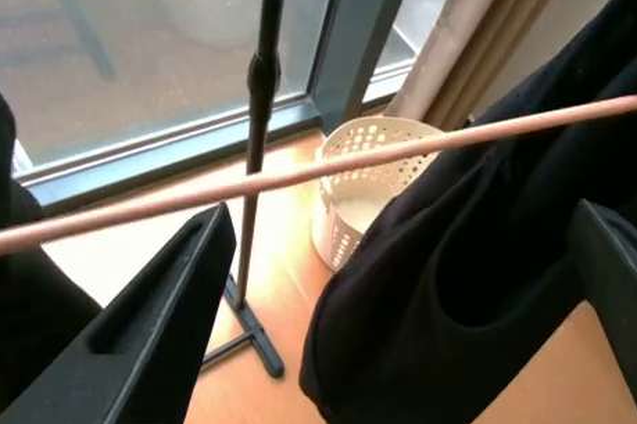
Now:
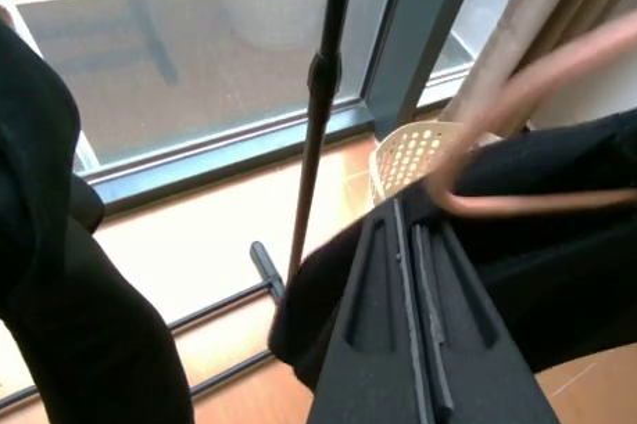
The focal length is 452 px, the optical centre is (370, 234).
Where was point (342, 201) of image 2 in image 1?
[294, 197]
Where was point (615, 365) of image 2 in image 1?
[556, 343]
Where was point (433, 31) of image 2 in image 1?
[375, 28]
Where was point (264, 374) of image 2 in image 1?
[217, 373]
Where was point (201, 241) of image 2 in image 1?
[148, 242]
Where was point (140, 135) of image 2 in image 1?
[77, 133]
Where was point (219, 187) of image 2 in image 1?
[165, 186]
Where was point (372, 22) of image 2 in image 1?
[315, 19]
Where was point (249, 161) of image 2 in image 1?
[194, 159]
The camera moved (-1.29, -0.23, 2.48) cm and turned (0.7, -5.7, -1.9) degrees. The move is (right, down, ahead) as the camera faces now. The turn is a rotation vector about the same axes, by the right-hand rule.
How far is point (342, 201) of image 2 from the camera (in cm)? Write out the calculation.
In image 1: (294, 197)
Lens distortion: small
Corrected for the turn = (294, 197) rotated by (-0.7, 5.7, 1.9) degrees = (341, 201)
Parallax in x = 341 - 342 = -1 px, too small to triangulate
Depth ≈ 138.3 cm
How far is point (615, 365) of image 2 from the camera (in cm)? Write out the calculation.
In image 1: (556, 343)
Lens distortion: small
Corrected for the turn = (556, 343) rotated by (-0.7, 5.7, 1.9) degrees = (608, 361)
Parallax in x = 608 - 615 = -7 px, too small to triangulate
Depth ≈ 127.3 cm
